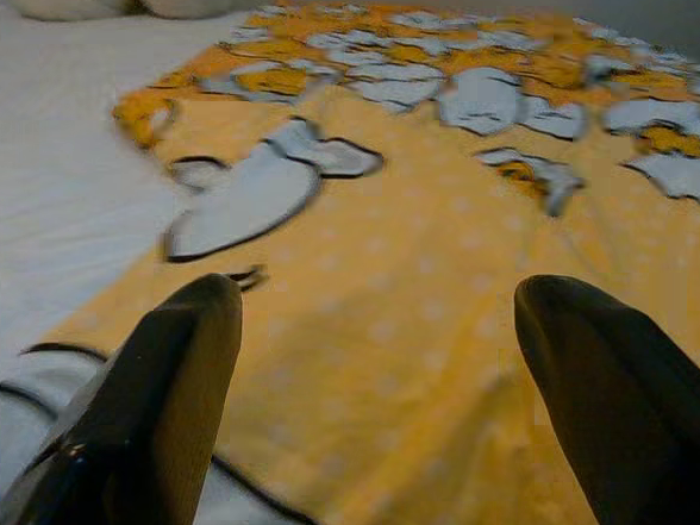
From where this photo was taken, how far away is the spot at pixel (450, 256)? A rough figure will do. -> 0.25 metres
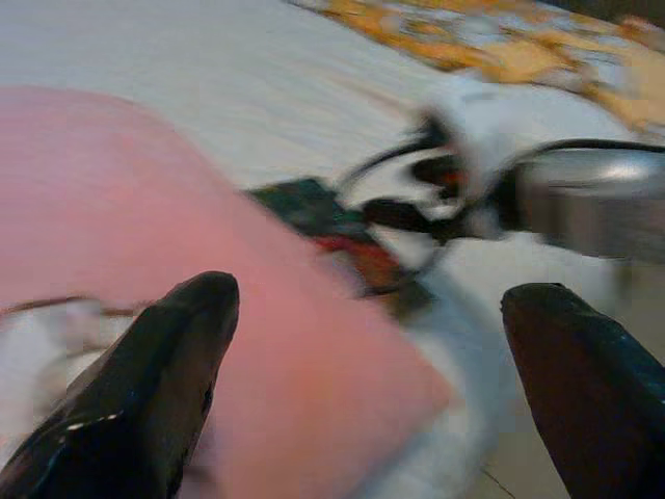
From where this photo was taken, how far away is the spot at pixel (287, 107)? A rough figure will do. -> 0.57 metres
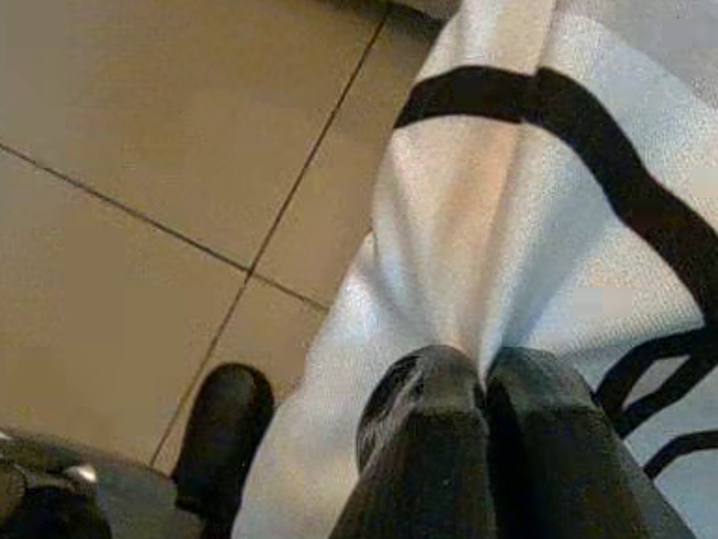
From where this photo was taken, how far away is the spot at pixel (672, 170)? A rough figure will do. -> 0.10 metres
